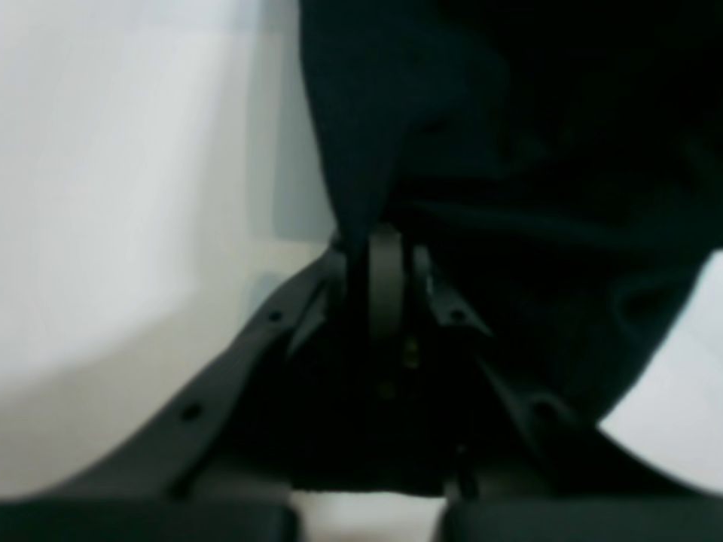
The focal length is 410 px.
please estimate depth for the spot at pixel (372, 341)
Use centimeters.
It's about 10 centimeters away.

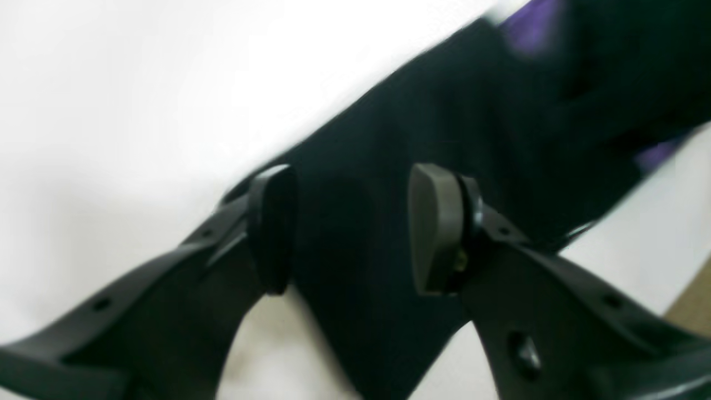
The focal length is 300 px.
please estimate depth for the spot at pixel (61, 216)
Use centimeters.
It's about 18 centimeters away.

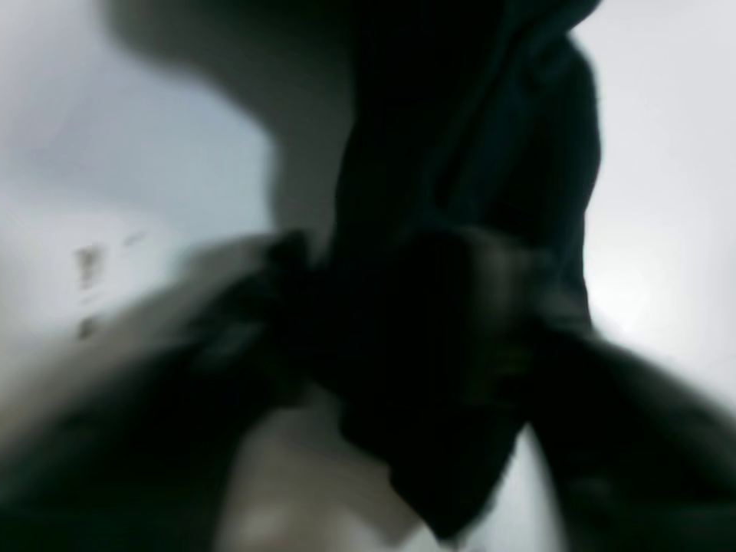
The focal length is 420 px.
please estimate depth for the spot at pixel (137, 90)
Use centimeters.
It's about 11 centimeters away.

